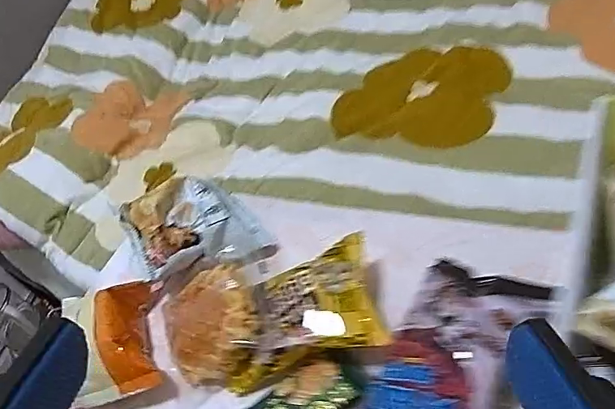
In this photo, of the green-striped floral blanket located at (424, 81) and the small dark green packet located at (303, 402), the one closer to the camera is the small dark green packet.
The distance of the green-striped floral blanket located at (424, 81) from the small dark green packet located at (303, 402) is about 589 mm.
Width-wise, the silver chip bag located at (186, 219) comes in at 100 mm.
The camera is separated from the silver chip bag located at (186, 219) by 393 mm.
